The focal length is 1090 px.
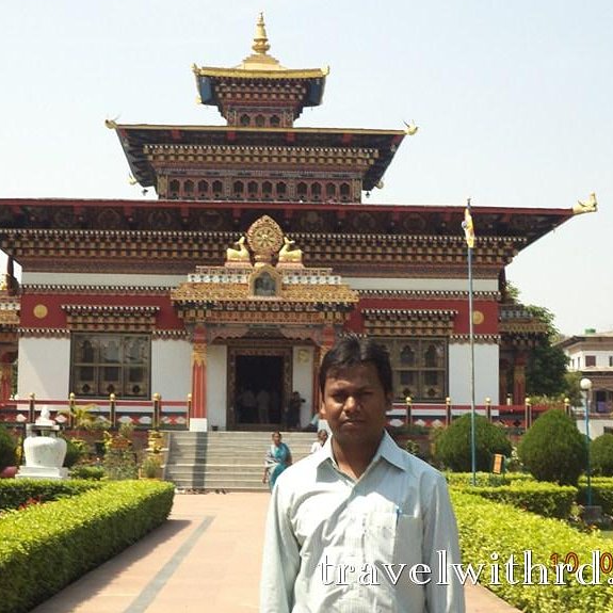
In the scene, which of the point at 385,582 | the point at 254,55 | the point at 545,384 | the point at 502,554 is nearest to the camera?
the point at 385,582

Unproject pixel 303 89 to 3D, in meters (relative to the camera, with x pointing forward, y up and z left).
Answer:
(38.91, 7.80, 0.11)

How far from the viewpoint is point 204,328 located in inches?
1190

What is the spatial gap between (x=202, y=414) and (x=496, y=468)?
10.6m

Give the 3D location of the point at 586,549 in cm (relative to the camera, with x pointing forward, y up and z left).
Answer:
(882, -197, -228)

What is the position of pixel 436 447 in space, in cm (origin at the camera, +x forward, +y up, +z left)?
(2519, -326, -302)

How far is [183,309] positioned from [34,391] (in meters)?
5.56

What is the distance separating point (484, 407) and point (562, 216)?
6369 millimetres

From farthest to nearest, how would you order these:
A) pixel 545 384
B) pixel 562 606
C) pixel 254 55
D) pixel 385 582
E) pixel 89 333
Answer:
pixel 545 384 → pixel 254 55 → pixel 89 333 → pixel 562 606 → pixel 385 582

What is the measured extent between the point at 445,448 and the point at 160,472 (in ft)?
23.2

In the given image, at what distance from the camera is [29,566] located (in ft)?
32.7

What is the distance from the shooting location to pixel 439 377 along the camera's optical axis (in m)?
32.6

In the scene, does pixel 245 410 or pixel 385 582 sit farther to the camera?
pixel 245 410

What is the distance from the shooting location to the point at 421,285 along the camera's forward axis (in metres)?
32.8

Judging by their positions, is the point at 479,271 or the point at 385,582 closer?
the point at 385,582

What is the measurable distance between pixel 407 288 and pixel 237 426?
21.7ft

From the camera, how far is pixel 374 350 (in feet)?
14.4

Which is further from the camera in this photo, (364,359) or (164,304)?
(164,304)

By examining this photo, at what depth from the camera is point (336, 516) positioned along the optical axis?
418cm

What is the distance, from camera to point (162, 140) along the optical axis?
36.2 meters

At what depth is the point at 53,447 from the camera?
20.9 m

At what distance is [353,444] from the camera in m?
4.29

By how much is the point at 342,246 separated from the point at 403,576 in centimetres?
2897
